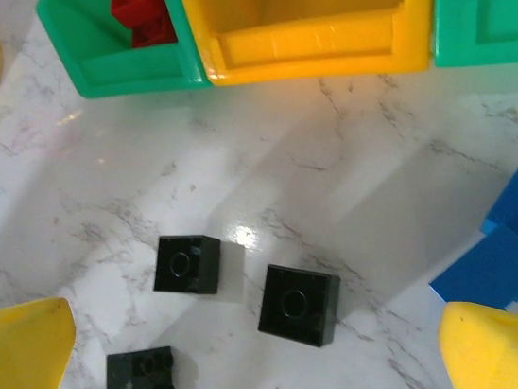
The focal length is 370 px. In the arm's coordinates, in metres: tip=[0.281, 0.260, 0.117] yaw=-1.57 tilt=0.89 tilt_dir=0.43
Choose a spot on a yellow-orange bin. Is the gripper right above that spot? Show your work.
Yellow-orange bin: at (276, 12)
Where the gripper would land: (355, 317)
Offset right in the image ≈ -0.032 m
Offset up in the image ≈ 0.189 m
Image right, in the arm's axes = (cos(yaw), sin(yaw)) = (cos(-1.57), sin(-1.57)) = (0.001, -1.000)
Image up, in the arm's axes = (-sin(yaw), cos(yaw)) = (1.000, 0.001)
Move = offset right × image right + offset up × image up = -0.032 × (0.001, -1.000) + 0.189 × (1.000, 0.001) = (0.189, 0.032) m
New position = tip + move = (0.281, 0.260) + (0.189, 0.032) = (0.470, 0.292) m
Distance to move = √(0.189² + 0.032²) = 0.192 m
Lined up (within 0.02 m)? 0.192 ≥ 0.02, so no
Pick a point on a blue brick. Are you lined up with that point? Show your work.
Blue brick: at (501, 272)
Where the gripper would land: (355, 317)
Offset right in the image ≈ 0.059 m
Offset up in the image ≈ 0.014 m
Image right, in the arm's axes = (cos(yaw), sin(yaw)) = (cos(-1.57), sin(-1.57)) = (0.001, -1.000)
Image up, in the arm's axes = (-sin(yaw), cos(yaw)) = (1.000, 0.001)
Move = offset right × image right + offset up × image up = 0.059 × (0.001, -1.000) + 0.014 × (1.000, 0.001) = (0.014, -0.059) m
New position = tip + move = (0.281, 0.260) + (0.014, -0.059) = (0.295, 0.201) m
Distance to move = √(0.014² + (-0.059)²) = 0.061 m
Lined up (within 0.02 m)? 0.061 ≥ 0.02, so no
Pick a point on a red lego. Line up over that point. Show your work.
Red lego: at (137, 0)
Where the gripper would land: (355, 317)
Offset right in the image ≈ -0.116 m
Offset up in the image ≈ 0.201 m
Image right, in the arm's axes = (cos(yaw), sin(yaw)) = (cos(-1.57), sin(-1.57)) = (0.001, -1.000)
Image up, in the arm's axes = (-sin(yaw), cos(yaw)) = (1.000, 0.001)
Move = offset right × image right + offset up × image up = -0.116 × (0.001, -1.000) + 0.201 × (1.000, 0.001) = (0.201, 0.116) m
New position = tip + move = (0.281, 0.260) + (0.201, 0.116) = (0.482, 0.376) m
Distance to move = √(0.201² + 0.116²) = 0.232 m
Lined up already (within 0.02 m)? 0.232 ≥ 0.02, so no
